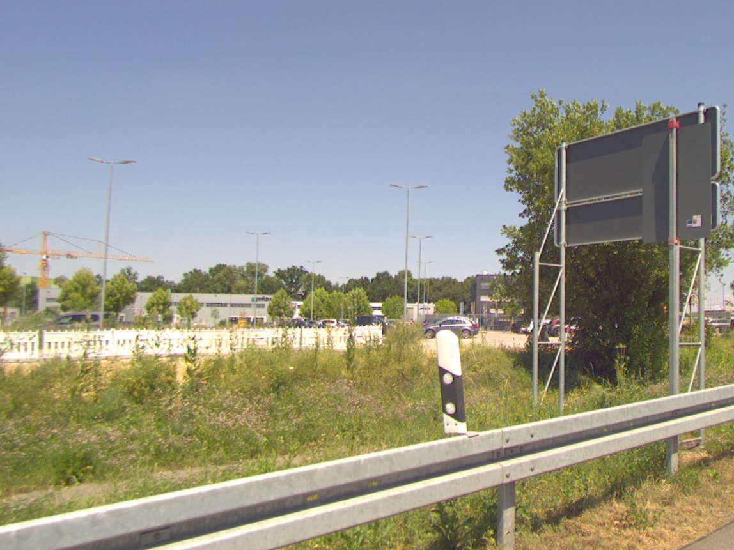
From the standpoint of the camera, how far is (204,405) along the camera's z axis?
11.9m

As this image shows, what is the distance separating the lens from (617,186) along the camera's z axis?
7436mm

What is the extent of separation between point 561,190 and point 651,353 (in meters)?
10.7

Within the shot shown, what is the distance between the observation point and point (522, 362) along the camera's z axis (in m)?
17.0

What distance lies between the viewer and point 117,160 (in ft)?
126

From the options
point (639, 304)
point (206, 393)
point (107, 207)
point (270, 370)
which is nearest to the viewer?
point (206, 393)

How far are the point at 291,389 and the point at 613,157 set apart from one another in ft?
25.7

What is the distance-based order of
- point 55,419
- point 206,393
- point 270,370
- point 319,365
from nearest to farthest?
point 55,419
point 206,393
point 270,370
point 319,365

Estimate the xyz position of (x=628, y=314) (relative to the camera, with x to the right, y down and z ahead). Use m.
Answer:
(7.26, 1.05, 16.89)

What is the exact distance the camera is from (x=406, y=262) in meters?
42.9

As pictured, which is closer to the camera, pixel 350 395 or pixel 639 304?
pixel 350 395

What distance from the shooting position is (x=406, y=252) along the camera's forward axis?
1690 inches

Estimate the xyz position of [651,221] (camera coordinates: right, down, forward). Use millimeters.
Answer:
(2412, -438, 5136)

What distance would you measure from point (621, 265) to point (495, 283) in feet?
11.5

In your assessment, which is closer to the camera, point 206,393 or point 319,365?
point 206,393

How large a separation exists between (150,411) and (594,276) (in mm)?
13216

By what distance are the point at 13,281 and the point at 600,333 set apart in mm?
82591

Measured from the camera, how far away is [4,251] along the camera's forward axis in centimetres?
6909

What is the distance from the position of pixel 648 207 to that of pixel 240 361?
987 centimetres

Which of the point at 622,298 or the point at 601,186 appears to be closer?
the point at 601,186

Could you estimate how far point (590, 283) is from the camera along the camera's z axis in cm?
1866

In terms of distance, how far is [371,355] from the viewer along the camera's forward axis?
14.8 metres

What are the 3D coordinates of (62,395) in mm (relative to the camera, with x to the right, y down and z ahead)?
(-4885, 1902, 10951)
